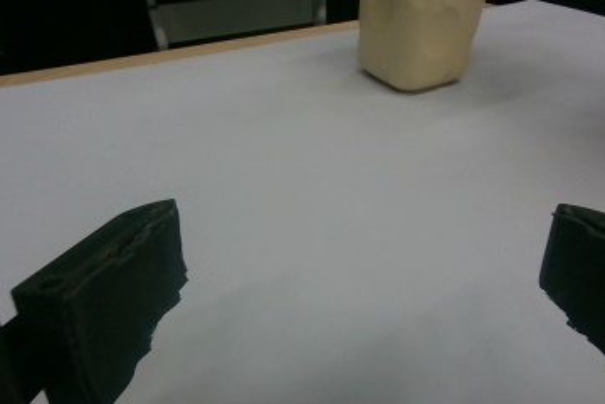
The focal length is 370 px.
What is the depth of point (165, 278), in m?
0.08
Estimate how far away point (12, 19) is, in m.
1.36
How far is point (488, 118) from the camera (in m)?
0.28
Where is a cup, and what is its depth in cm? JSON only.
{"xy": [417, 42], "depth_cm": 28.5}
